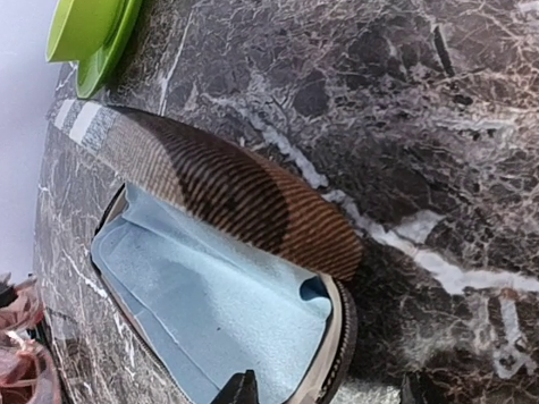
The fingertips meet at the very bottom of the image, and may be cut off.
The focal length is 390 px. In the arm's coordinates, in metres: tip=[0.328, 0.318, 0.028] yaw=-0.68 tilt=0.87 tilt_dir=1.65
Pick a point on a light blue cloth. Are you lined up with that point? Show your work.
Light blue cloth: pixel (222, 309)
Going straight down, the gripper lands at: (329, 391)
Gap right in the picture ≈ -0.045 m
Gap up in the picture ≈ 0.018 m
Picture right, in the arm's axes = (cos(yaw), sin(yaw)) = (cos(-0.68), sin(-0.68)) = (0.778, -0.629)
Picture up, in the arm's axes = (-sin(yaw), cos(yaw)) = (0.629, 0.778)
Move = gap right × picture right + gap up × picture up = -0.045 × (0.778, -0.629) + 0.018 × (0.629, 0.778) = (-0.024, 0.042) m
Goal = tip + move = (0.328, 0.318) + (-0.024, 0.042) = (0.304, 0.360) m
Distance to move = √((-0.024)² + 0.042²) = 0.048 m
Lined up (within 0.02 m)? 0.048 ≥ 0.02, so no
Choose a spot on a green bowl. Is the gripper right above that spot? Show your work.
Green bowl: pixel (90, 6)
Going straight down, the gripper lands at: (329, 391)
Gap right in the picture ≈ -0.226 m
Gap up in the picture ≈ 0.224 m
Picture right, in the arm's axes = (cos(yaw), sin(yaw)) = (cos(-0.68), sin(-0.68)) = (0.778, -0.629)
Picture up, in the arm's axes = (-sin(yaw), cos(yaw)) = (0.629, 0.778)
Move = gap right × picture right + gap up × picture up = -0.226 × (0.778, -0.629) + 0.224 × (0.629, 0.778) = (-0.035, 0.316) m
Goal = tip + move = (0.328, 0.318) + (-0.035, 0.316) = (0.293, 0.634) m
Distance to move = √((-0.035)² + 0.316²) = 0.318 m
Lined up (within 0.02 m)? 0.318 ≥ 0.02, so no
